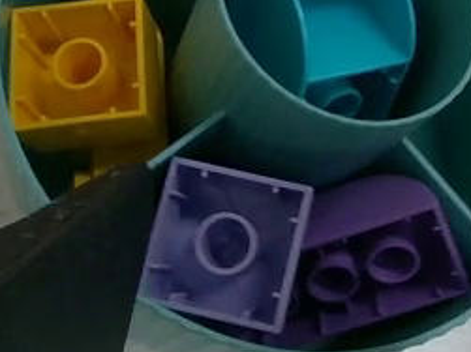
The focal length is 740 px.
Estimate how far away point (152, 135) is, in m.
0.174
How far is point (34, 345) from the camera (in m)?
0.097
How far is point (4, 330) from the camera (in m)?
0.089
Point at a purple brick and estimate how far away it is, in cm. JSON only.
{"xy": [227, 229], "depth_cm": 16.2}
